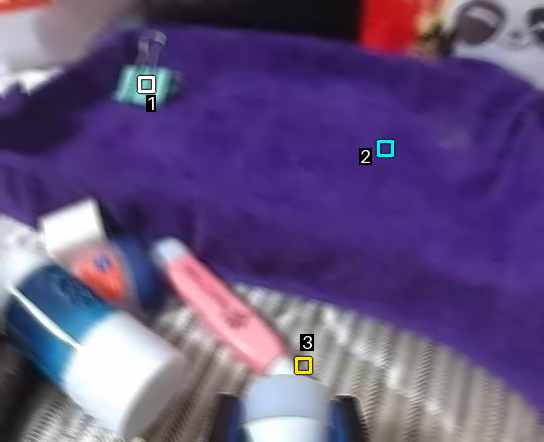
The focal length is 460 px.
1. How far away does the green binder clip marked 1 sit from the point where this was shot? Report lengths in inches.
12.8 in
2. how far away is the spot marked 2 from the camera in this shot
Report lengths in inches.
10.8 in
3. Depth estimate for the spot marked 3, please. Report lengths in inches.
6.5 in
